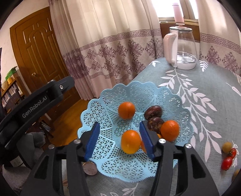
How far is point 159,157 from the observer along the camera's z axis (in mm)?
61

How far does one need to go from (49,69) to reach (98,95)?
1013mm

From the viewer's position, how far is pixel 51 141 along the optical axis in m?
1.07

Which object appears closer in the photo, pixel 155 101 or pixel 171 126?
pixel 171 126

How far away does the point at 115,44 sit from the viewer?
673mm

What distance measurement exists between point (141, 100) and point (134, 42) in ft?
1.75

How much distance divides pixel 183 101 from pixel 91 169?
280 mm

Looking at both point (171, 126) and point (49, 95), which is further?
point (171, 126)

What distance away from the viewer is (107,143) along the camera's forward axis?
0.568 ft

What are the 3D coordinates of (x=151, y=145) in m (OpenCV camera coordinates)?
(0.029, 0.043, 0.075)

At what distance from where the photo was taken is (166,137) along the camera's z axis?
0.14m

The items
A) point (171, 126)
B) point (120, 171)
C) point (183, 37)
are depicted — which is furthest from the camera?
point (183, 37)

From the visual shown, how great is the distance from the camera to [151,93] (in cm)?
22.5

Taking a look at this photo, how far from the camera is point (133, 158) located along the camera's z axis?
0.475ft

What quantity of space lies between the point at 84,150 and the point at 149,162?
11.7 cm

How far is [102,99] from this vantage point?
8.82 inches

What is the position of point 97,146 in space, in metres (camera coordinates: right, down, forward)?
(-0.041, 0.088, 0.156)
